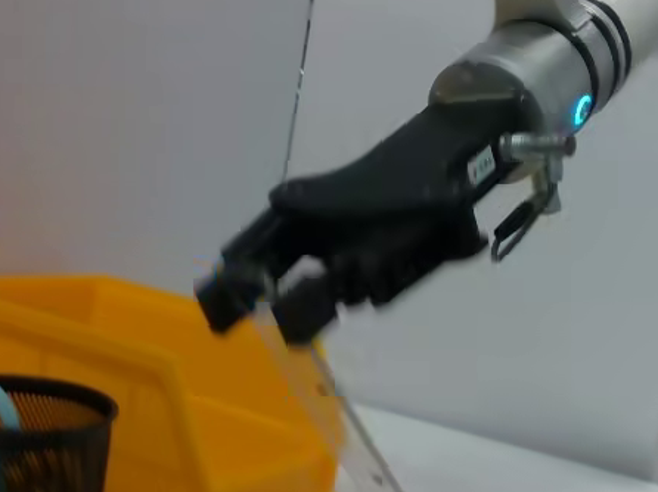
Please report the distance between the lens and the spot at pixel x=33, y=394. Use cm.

Roughly 42.0 centimeters from the viewpoint.

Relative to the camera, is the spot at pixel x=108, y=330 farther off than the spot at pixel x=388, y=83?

Nope.

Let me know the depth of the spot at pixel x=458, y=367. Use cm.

About 86.8 centimeters.

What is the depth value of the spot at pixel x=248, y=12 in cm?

It's roughly 80.2 centimeters from the lens.

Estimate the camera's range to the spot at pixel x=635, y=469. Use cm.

80.6 centimeters.

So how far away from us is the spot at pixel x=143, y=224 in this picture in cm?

It's roughly 71.7 centimeters from the lens.

